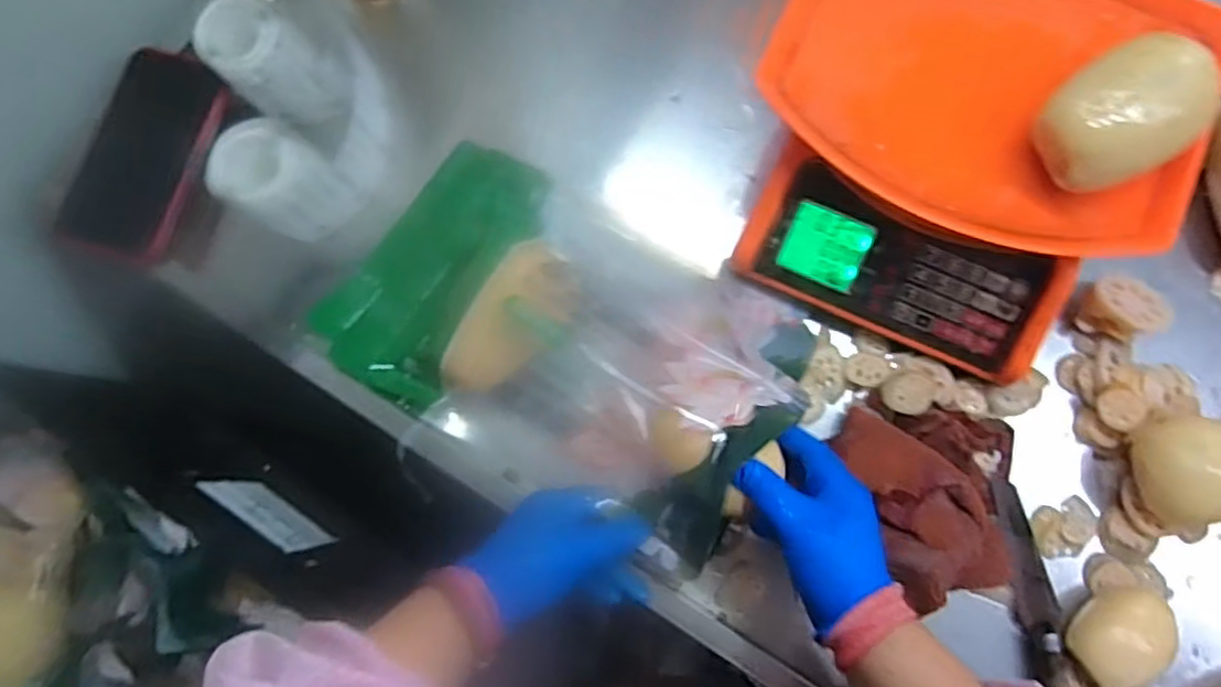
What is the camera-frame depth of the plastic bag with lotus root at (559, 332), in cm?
52.4
